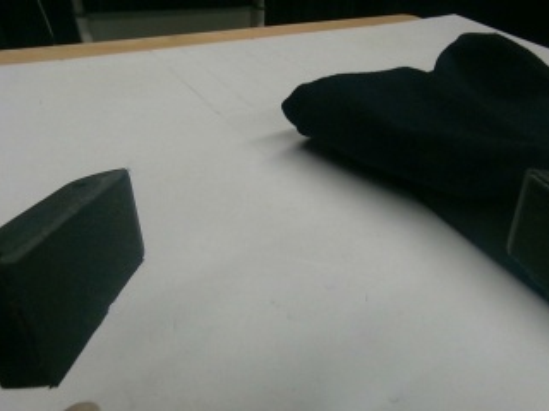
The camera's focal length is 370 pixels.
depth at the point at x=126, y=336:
15.1 cm
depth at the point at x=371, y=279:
17.5 cm
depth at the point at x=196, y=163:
24.3 cm
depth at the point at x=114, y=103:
29.9 cm
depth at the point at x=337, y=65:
39.6 cm
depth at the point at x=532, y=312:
16.4 cm
